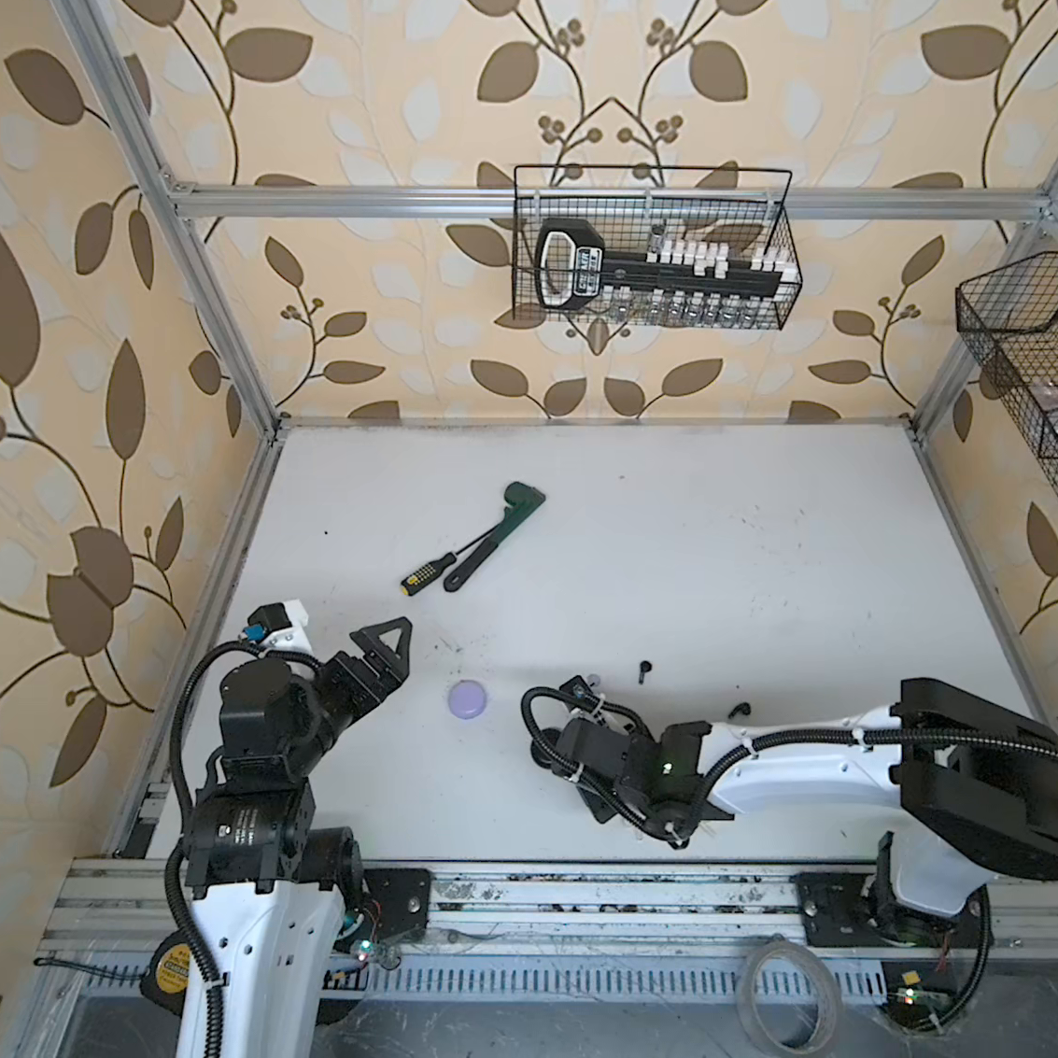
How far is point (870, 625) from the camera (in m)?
0.977
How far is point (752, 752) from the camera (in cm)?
54.7
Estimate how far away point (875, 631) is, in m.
0.964
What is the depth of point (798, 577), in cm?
104.3
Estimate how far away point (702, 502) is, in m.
1.114
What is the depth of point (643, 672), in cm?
92.6
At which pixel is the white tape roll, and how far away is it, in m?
(747, 973), 0.678 m
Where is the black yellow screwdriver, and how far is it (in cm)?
(428, 571), 100.8 cm
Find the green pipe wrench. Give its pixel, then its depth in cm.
(524, 500), 109.7 cm
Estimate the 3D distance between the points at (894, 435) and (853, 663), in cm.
47.3
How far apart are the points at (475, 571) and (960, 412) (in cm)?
86.3
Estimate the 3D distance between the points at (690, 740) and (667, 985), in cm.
30.8
